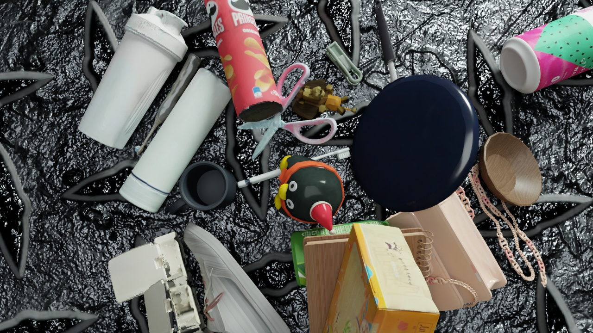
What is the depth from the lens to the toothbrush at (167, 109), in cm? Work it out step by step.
Edge pixels: (196, 55), (140, 154)
True size across the line of sight ≈ 18.4 cm
Apparent size = √((196 - 140)² + (154 - 55)²) = 114 px
Focal length ≈ 430 px
Depth = focal length · true size / apparent size = 430 · 18.4 / 114 = 69.4 cm
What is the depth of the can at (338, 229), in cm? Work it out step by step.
Edge pixels: (298, 285), (386, 221)
True size across the line of sight ≈ 16.1 cm
Apparent size = √((386 - 298)² + (285 - 221)²) = 109 px
Depth = focal length · true size / apparent size = 430 · 16.1 / 109 = 63.5 cm
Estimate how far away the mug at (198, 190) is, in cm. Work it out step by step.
Edge pixels: (167, 209), (235, 180)
True size across the line of sight ≈ 11.2 cm
Apparent size = √((235 - 167)² + (209 - 180)²) = 74 px
Depth = focal length · true size / apparent size = 430 · 11.2 / 74 = 65.1 cm
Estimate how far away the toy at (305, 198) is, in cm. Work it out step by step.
Edge pixels: (278, 177), (344, 198)
True size across the line of sight ≈ 10.1 cm
Apparent size = √((344 - 278)² + (198 - 177)²) = 69 px
Depth = focal length · true size / apparent size = 430 · 10.1 / 69 = 62.9 cm
